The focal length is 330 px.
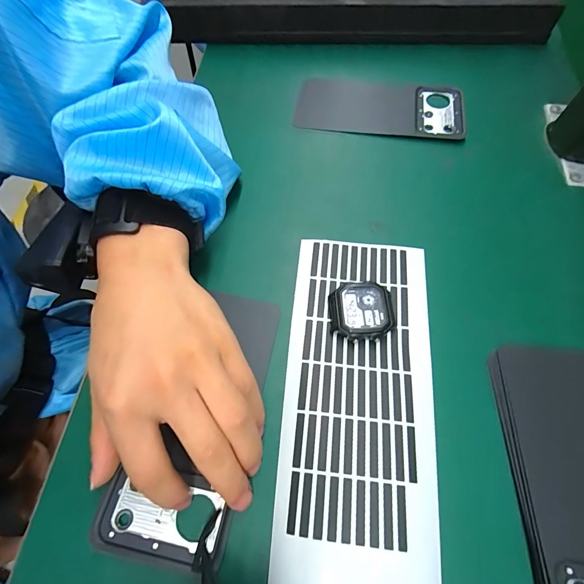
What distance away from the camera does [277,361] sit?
0.22 meters

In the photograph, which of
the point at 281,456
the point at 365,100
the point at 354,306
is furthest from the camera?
the point at 365,100

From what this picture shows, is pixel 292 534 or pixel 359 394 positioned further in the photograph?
pixel 359 394

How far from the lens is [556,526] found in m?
0.17

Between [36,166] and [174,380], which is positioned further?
[36,166]

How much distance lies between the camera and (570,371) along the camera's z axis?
211mm

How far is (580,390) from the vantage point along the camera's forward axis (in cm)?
20.5

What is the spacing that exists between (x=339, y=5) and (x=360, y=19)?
0.03 m

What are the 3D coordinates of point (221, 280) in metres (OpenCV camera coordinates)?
(-0.053, -0.009, 0.251)

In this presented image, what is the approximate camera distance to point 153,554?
0.18 m

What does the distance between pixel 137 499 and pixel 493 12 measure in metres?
0.51

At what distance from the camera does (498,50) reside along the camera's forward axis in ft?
1.18

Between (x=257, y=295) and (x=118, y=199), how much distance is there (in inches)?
4.31

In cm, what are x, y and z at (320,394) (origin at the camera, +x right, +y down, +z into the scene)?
(1.8, 6.5, 21.1)

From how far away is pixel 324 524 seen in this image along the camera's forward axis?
178mm

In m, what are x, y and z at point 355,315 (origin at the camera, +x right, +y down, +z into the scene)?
(0.043, 0.016, 0.227)

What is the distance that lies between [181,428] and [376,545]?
0.385 feet

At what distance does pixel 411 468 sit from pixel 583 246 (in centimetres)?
21.7

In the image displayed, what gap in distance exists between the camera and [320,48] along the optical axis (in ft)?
1.22

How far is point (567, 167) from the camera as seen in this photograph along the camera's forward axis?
0.929 ft

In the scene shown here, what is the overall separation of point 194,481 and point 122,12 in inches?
12.45

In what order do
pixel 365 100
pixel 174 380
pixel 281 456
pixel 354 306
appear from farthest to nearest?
1. pixel 365 100
2. pixel 354 306
3. pixel 281 456
4. pixel 174 380
